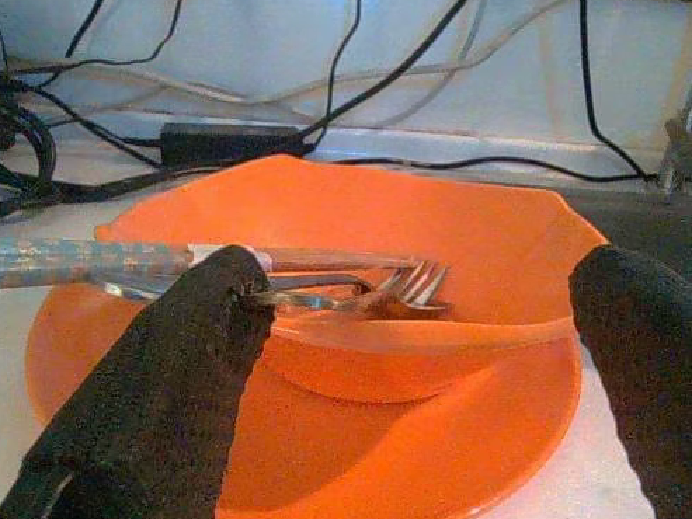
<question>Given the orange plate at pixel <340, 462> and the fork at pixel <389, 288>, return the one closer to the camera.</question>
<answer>the orange plate</answer>
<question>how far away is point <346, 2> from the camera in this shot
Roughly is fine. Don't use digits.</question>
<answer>fifty-three centimetres</answer>
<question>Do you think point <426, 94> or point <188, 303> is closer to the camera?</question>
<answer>point <188, 303></answer>
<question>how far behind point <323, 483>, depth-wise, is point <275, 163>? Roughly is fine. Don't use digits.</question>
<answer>thirteen centimetres</answer>
